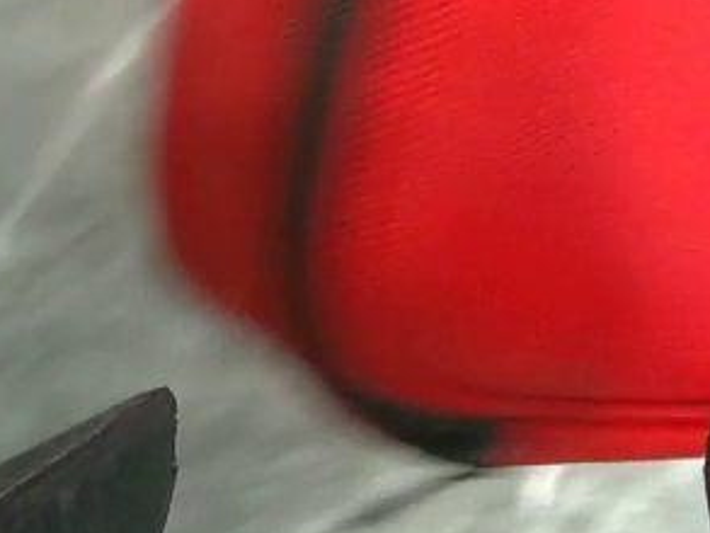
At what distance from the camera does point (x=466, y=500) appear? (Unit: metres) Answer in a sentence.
It's about 0.295 m away.
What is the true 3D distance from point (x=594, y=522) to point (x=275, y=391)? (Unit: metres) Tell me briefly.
approx 0.140 m
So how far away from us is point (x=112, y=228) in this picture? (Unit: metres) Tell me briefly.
0.223 m or so.
